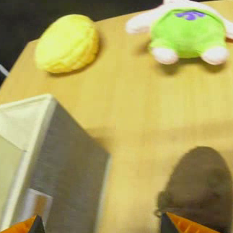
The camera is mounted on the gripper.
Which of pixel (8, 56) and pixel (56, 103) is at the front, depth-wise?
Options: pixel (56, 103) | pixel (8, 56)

pixel (56, 103)

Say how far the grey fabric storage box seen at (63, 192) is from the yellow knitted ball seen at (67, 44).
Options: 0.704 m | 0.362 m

0.362 m

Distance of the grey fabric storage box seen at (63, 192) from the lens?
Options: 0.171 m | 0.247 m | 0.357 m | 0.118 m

0.247 m

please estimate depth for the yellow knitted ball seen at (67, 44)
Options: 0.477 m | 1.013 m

0.477 m

